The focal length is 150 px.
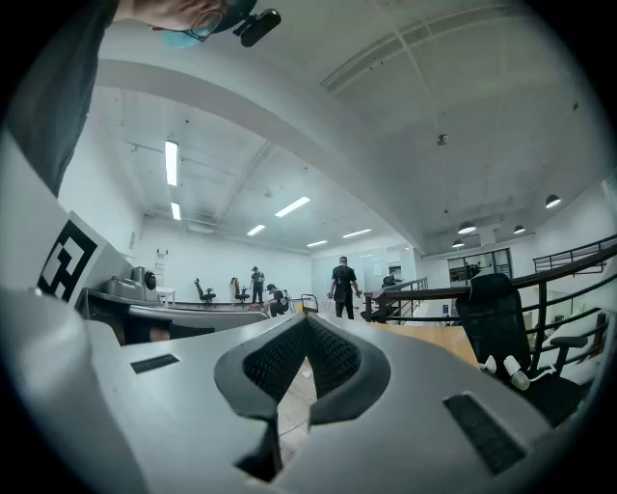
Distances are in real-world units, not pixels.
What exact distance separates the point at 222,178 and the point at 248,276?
13.462 feet

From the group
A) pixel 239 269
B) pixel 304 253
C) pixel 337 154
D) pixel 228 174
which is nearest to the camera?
pixel 337 154

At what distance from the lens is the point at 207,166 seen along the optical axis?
2627 millimetres

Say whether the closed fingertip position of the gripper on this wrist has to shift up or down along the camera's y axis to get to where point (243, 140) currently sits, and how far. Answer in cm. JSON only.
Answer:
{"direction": "up", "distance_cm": 195.4}

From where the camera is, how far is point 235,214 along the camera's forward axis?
4743 mm

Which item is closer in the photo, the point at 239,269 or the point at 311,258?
the point at 239,269

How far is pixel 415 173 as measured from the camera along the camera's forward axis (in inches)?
103.72

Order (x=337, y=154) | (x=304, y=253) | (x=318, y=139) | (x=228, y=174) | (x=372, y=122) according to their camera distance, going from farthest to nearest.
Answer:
(x=304, y=253) → (x=228, y=174) → (x=372, y=122) → (x=337, y=154) → (x=318, y=139)

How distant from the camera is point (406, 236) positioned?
3.42 metres

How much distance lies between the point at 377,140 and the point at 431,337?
9.216ft

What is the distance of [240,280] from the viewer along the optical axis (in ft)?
18.52

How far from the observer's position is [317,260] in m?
7.18

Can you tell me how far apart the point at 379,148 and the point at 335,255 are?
511.5cm

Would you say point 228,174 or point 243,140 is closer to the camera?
point 243,140

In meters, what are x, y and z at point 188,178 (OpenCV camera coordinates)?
(-3.009, -1.646, 2.818)

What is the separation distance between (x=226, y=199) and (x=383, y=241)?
5897mm

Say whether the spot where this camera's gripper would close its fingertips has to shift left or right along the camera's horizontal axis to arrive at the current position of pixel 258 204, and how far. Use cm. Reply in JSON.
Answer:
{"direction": "left", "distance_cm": 156.5}

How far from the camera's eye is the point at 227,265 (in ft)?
17.84

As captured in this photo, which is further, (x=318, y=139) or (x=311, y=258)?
(x=311, y=258)

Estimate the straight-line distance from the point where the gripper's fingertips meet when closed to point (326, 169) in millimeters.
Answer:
1497

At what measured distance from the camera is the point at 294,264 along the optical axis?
6.99 metres

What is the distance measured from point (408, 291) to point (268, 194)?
2896mm

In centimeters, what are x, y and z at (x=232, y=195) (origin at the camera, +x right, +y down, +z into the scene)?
(-213.6, -136.1, 368.1)

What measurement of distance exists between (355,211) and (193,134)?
496.3 centimetres

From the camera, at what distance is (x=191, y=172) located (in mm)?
2676

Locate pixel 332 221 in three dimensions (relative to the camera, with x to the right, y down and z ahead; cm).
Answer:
(90.2, -89.1, 563.3)

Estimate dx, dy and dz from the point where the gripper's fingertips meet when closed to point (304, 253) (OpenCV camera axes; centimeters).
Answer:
(-25.0, 41.5, 721.6)
